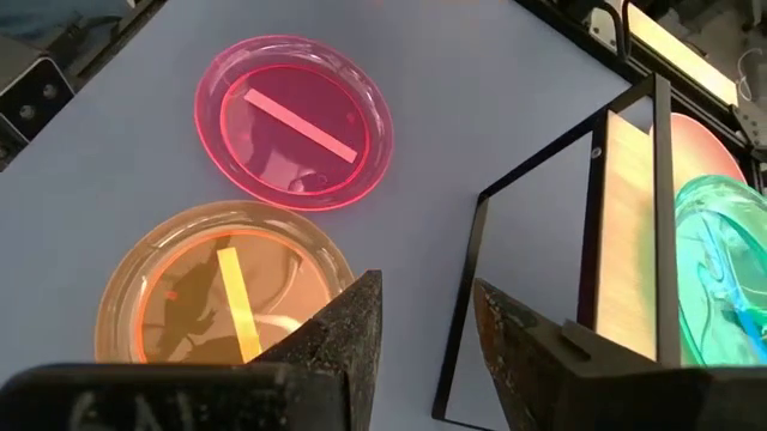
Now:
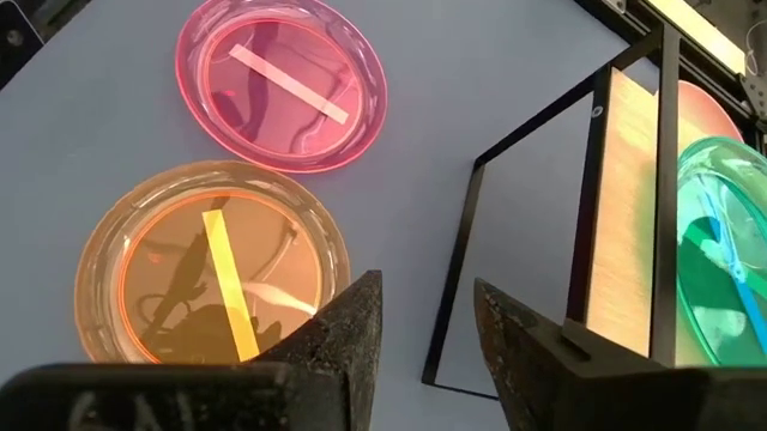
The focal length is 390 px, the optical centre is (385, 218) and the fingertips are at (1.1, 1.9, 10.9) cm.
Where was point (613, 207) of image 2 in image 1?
[615, 244]
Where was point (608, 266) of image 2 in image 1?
[613, 304]
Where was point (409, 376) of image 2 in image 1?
[420, 411]
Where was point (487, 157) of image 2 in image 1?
[491, 191]
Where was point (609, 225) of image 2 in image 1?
[612, 262]
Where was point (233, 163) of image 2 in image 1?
[248, 203]
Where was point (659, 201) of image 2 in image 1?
[659, 238]
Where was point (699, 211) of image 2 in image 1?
[699, 245]
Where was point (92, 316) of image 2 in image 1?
[111, 354]
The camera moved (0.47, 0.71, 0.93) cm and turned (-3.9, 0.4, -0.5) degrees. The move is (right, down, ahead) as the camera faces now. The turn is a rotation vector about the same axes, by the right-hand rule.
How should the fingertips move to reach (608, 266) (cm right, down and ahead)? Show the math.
Same point in image 1: (613, 304)
Lens distortion: small, but there's too little parallax to triangulate reliably
Depth ~ 18.5 cm
Right of the camera = (x - centre x) * depth / focal length = (608 - 385) * 18.5 / 390 = 10.6 cm
Down from the camera = (y - centre y) * depth / focal length = (266 - 218) * 18.5 / 390 = 2.3 cm
From the fingertips = (right, down, depth) - fingertips = (10.6, 2.3, 18.5) - (1.1, 1.9, 10.9) = (9.5, 0.4, 7.6) cm
Between the fingers? no
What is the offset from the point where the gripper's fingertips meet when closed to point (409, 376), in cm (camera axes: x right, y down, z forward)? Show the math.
Same point in image 1: (420, 411)
Lens distortion: small
Without the rotation = (420, 411) rotated by (3.9, -0.4, 0.5) degrees = (415, 379)
Shift in x = 415 - 409 = 6 px, too small to triangulate
Depth ~ 28.0 cm
Right of the camera = (x - centre x) * depth / focal length = (409 - 385) * 28.0 / 390 = 1.7 cm
Down from the camera = (y - centre y) * depth / focal length = (376 - 218) * 28.0 / 390 = 11.3 cm
From the fingertips = (right, down, depth) - fingertips = (1.7, 11.3, 28.0) - (1.1, 1.9, 10.9) = (0.6, 9.4, 17.1) cm
Between the fingers? no
